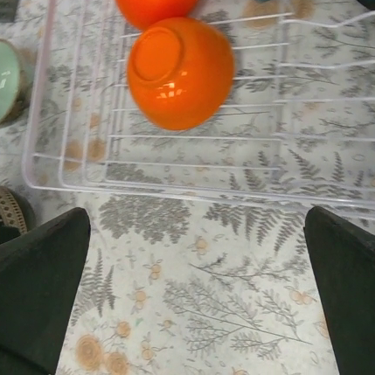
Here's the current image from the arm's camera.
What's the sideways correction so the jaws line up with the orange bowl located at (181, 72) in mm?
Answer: 15 left
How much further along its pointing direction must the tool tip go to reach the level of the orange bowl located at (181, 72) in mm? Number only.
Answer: 204
